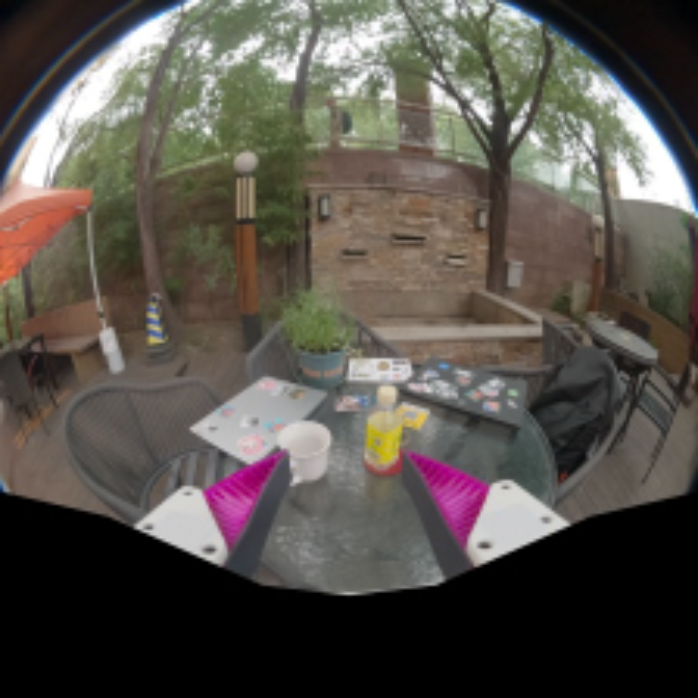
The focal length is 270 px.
**Question:** What's the camera's distance to the yellow bottle at pixel (384, 428)? Answer in a sentence.
**Answer:** The depth is 46.2 cm.

**Question:** which is nearer, the spot at (372, 440) or the spot at (344, 260)
Tell me briefly.
**Answer:** The spot at (372, 440), it seems.

**Question:** What's the distance from my viewpoint to the spot at (372, 484)? Answer in a sentence.
**Answer:** That's 46.5 cm.

**Question:** Between the spot at (534, 263) and the spot at (338, 397), which is at greater depth? Answer in a sentence.
**Answer:** The spot at (534, 263) sits farther back.

**Question:** Give me the range from the camera to the spot at (275, 397). Tell me briefly.
**Answer:** Maybe 70.9 cm.

**Question:** i need the depth for the spot at (397, 191)
Tell me briefly.
**Answer:** 310.5 cm, roughly.

**Question:** How far is the spot at (344, 260) to the yellow bottle at pixel (384, 428)? Answer in a sentence.
**Answer:** It comes to 320.1 cm.

